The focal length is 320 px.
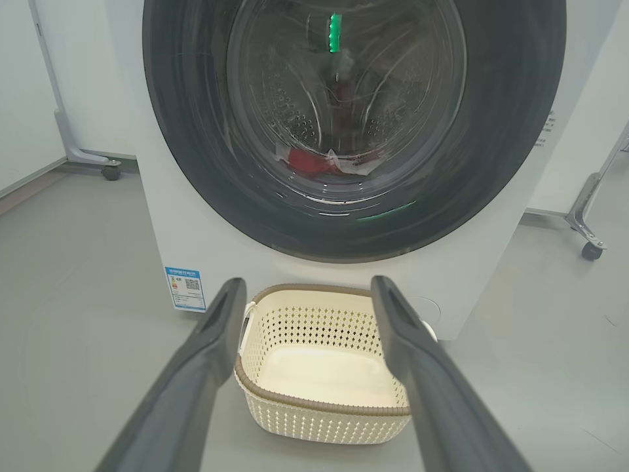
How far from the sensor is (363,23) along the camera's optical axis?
411 mm

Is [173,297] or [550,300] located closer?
[173,297]

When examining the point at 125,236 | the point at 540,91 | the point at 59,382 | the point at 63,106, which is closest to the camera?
the point at 540,91

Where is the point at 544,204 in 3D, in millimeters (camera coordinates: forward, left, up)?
(1126, -797, 108)

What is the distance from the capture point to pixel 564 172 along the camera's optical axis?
3.491ft

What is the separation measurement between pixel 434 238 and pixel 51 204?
37.11 inches

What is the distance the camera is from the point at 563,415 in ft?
1.98

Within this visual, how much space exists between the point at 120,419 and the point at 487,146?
63.1cm

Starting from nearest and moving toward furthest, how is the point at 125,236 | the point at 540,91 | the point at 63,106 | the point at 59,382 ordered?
the point at 540,91 → the point at 59,382 → the point at 125,236 → the point at 63,106

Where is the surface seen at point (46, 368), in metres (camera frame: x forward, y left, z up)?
(0.477, 0.429, -0.212)

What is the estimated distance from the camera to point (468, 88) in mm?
414

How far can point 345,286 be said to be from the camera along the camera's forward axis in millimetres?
580

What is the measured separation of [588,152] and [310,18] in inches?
42.24

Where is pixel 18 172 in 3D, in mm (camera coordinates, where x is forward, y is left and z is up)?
(877, 853, 184)

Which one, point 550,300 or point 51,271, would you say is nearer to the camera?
point 51,271

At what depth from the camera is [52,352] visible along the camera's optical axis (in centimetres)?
50.0

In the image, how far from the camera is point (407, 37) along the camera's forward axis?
411 mm

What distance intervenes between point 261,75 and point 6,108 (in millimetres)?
853

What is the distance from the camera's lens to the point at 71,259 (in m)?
0.67

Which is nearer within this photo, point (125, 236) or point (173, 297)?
point (173, 297)

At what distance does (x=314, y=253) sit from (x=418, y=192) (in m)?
0.18

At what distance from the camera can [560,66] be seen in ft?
1.17

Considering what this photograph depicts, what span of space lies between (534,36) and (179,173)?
1.546 feet
